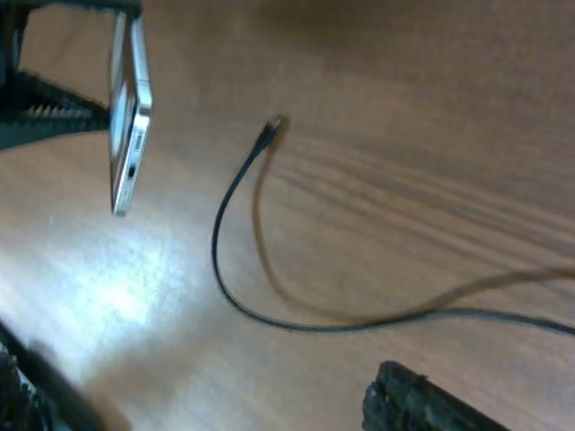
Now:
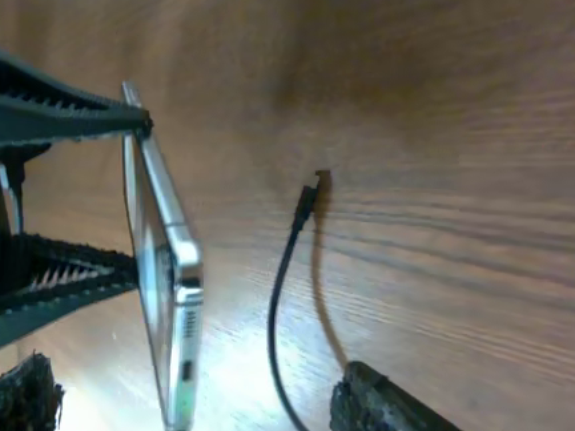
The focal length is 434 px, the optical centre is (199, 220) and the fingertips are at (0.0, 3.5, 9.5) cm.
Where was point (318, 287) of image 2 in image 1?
[257, 200]
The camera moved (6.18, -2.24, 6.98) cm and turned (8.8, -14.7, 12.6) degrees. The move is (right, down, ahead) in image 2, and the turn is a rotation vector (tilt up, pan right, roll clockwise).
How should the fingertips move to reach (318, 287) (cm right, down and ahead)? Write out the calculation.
In image 1: (257, 200)
Lens distortion: small
Corrected for the turn = (257, 200) rotated by (-8.8, 14.7, -12.6) degrees = (378, 242)
Shift in x = 378 - 318 = 60 px
Pixels from centre = 378 - 199 = 179 px
Depth = (focal length * move right - pixels from centre * move ahead) / shift = (434 * 6.18 - 179 * 6.98) / 60 = (2682.12 - 1249.42) / 60 = 1432.7 / 60 = 23.9 cm
Right of the camera = (x - centre x) * depth / focal length = (318 - 199) * 23.9 / 434 = 6.6 cm
Down from the camera = (y - centre y) * depth / focal length = (287 - 220) * 23.9 / 434 = 3.7 cm
From the fingertips = (right, down, depth) - fingertips = (6.6, 3.7, 23.9) - (0.0, 3.5, 9.5) = (6.6, 0.2, 14.4) cm
Between the fingers? no
